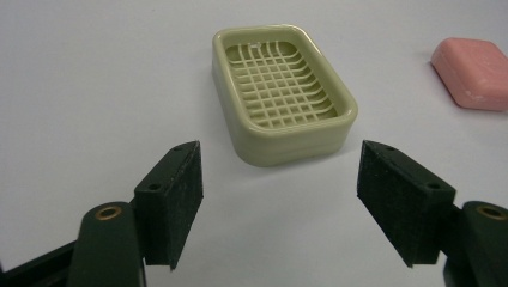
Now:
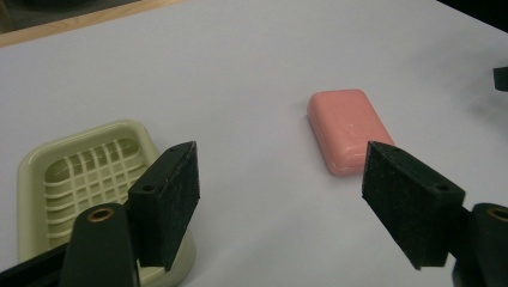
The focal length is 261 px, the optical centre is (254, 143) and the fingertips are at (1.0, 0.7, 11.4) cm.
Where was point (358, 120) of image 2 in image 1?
[494, 61]
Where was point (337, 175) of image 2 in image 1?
[464, 106]
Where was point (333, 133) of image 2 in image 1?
[469, 67]
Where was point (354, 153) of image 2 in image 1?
[490, 84]
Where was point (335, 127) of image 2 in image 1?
[470, 63]
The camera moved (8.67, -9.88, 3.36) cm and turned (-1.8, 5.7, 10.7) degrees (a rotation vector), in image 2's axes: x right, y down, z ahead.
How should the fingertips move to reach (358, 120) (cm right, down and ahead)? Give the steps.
In image 1: (494, 61)
Lens distortion: small
With the camera's turn undone = (494, 61) rotated by (1.8, -5.7, -10.7) degrees = (434, 20)
Disparity in y = 20 − 120 = -100 px
Pixels from centre = 20 − 143 = -123 px
Depth = (focal length × move down − pixels from centre × move ahead) ÷ disparity = (261 × (-9.88) − (-123) × 3.36) ÷ (-100) = (-2578.68 − (-413.28)) ÷ (-100) = -2165.4 ÷ (-100) = 21.7 cm
Right of the camera = (x − centre x) × depth ÷ focal length = (358 − 254) × 21.7 ÷ 261 = 8.6 cm
Down from the camera = (y − centre y) × depth ÷ focal length = (120 − 143) × 21.7 ÷ 261 = -1.9 cm
Offset = (right, down, depth) − fingertips = (8.6, -1.9, 21.7) − (1.0, 0.7, 11.4) = (7.6, -2.6, 10.3) cm
Between the fingers? no
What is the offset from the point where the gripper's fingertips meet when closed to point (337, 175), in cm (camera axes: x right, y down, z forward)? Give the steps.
In image 1: (464, 106)
Lens distortion: small
With the camera's turn undone = (464, 106) rotated by (1.8, -5.7, -10.7) degrees = (415, 67)
Disparity in y = 67 − 175 = -108 px
Pixels from centre = 67 − 143 = -76 px
Depth = (focal length × move down − pixels from centre × move ahead) ÷ disparity = (261 × (-9.88) − (-76) × 3.36) ÷ (-108) = (-2578.68 − (-255.36)) ÷ (-108) = -2323.32 ÷ (-108) = 21.5 cm
Right of the camera = (x − centre x) × depth ÷ focal length = (337 − 254) × 21.5 ÷ 261 = 6.8 cm
Down from the camera = (y − centre y) × depth ÷ focal length = (175 − 143) × 21.5 ÷ 261 = 2.6 cm
Offset = (right, down, depth) − fingertips = (6.8, 2.6, 21.5) − (1.0, 0.7, 11.4) = (5.8, 1.9, 10.1) cm
Between the fingers? no
